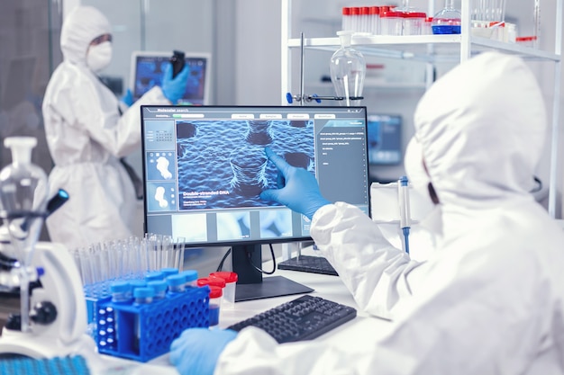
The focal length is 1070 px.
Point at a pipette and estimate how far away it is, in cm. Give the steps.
Location: (404, 210)
Edge pixels: (402, 176), (407, 253)
Span in the image = √((407 − 402)² + (253 − 176)²) = 77 px
Physical span ≈ 18.5 cm
Distance from the camera = focal length × physical span / span in the image = 1070 × 18.5 / 77 = 257.1 cm
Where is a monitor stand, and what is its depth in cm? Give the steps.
Location: (256, 279)
Edge pixels: (231, 259), (308, 292)
Span in the image = √((308 − 231)² + (292 − 259)²) = 84 px
Physical span ≈ 19.5 cm
Distance from the camera = focal length × physical span / span in the image = 1070 × 19.5 / 84 = 248.4 cm
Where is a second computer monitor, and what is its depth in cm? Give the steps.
Location: (156, 70)
Edge pixels: (131, 68), (209, 81)
Span in the image = √((209 − 131)² + (81 − 68)²) = 79 px
Physical span ≈ 34.4 cm
Distance from the camera = focal length × physical span / span in the image = 1070 × 34.4 / 79 = 465.9 cm
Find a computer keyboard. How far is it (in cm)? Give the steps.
Location: (300, 319)
Edge pixels: (229, 328), (356, 311)
Span in the image = √((356 − 229)² + (328 − 311)²) = 128 px
Physical span ≈ 26.2 cm
Distance from the camera = focal length × physical span / span in the image = 1070 × 26.2 / 128 = 219.0 cm
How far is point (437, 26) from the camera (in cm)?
264.7
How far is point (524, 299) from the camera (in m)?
1.77
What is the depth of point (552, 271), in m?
1.81
